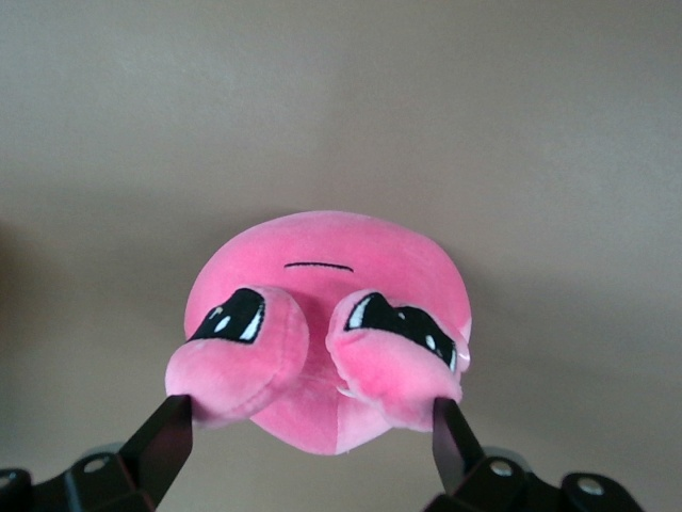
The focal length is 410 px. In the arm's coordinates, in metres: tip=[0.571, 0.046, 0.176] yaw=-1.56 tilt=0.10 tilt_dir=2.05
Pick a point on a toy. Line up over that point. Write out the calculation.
Toy: at (356, 336)
Where the gripper would land: (323, 382)
Gap right in the picture ≈ 0.017 m
Gap up in the picture ≈ 0.036 m
Picture right, in the arm's axes = (cos(yaw), sin(yaw)) = (cos(-1.56), sin(-1.56)) = (0.011, -1.000)
Picture up, in the arm's axes = (-sin(yaw), cos(yaw)) = (1.000, 0.011)
Move = gap right × picture right + gap up × picture up = 0.017 × (0.011, -1.000) + 0.036 × (1.000, 0.011) = (0.036, -0.017) m
Target = tip + move = (0.571, 0.046) + (0.036, -0.017) = (0.607, 0.029) m
Length of the move = √(0.036² + (-0.017)²) = 0.040 m
Already lined up (within 0.02 m)? 0.040 ≥ 0.02, so no
